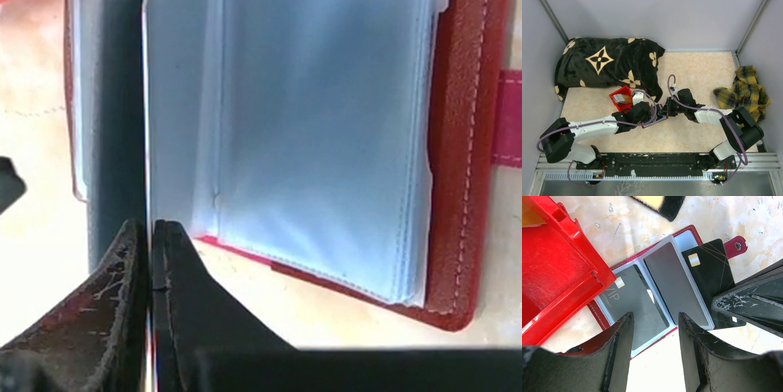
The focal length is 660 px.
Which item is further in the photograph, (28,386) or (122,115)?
(122,115)

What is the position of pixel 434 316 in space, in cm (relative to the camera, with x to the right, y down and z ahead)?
(4.3, 3.0, 17.4)

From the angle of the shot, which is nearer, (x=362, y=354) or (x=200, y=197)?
(x=362, y=354)

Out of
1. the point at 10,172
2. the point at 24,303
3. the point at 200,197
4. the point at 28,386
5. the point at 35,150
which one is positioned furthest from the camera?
the point at 24,303

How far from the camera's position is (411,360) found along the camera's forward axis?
0.118 feet

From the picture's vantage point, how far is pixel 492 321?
6.55 inches

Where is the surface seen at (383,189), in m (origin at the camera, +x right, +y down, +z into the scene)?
(0.030, -0.002, 0.172)

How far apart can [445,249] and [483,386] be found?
0.447 feet

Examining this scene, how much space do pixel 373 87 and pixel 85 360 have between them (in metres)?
0.115

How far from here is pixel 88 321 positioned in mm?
87

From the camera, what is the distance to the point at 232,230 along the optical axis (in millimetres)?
209

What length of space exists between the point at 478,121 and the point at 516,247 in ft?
0.098

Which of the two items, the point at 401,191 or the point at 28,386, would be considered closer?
the point at 28,386

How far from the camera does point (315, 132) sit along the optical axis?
18.2cm

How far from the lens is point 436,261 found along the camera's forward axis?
6.70 inches

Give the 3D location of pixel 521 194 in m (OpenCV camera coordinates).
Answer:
(0.058, -0.001, 0.156)

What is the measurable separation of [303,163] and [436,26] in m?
0.052

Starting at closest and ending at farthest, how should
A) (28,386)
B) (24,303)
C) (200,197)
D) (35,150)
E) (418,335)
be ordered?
1. (28,386)
2. (418,335)
3. (200,197)
4. (35,150)
5. (24,303)

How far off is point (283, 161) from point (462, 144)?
0.051 m

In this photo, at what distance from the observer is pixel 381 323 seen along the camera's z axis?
0.609 feet

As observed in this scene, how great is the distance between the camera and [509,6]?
0.148 metres

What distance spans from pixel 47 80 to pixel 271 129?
0.121m

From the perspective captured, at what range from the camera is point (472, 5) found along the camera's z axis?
0.496 ft
